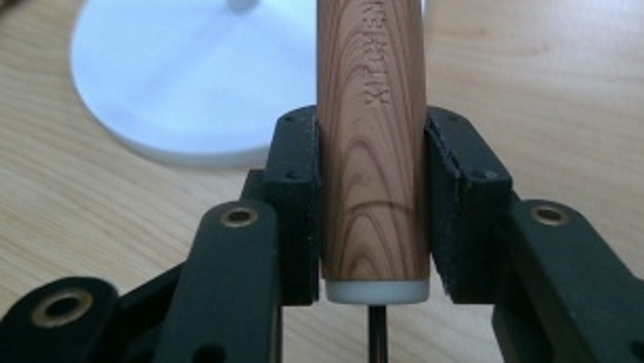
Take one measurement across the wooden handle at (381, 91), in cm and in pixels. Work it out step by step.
Physical size ≈ 2.3 cm
Edges: (317, 93), (424, 91)
Size in pixels = √((424 − 317)² + (93 − 91)²) = 107 px
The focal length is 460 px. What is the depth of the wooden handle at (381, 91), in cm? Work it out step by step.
Depth = focal length × physical size / size in pixels = 460 × 2.3 / 107 = 9.9 cm
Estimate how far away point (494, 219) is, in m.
0.077
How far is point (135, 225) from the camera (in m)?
0.210
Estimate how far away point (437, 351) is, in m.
0.168
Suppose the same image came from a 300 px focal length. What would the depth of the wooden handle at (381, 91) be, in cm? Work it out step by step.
Depth = focal length × physical size / size in pixels = 300 × 2.3 / 107 = 6.4 cm
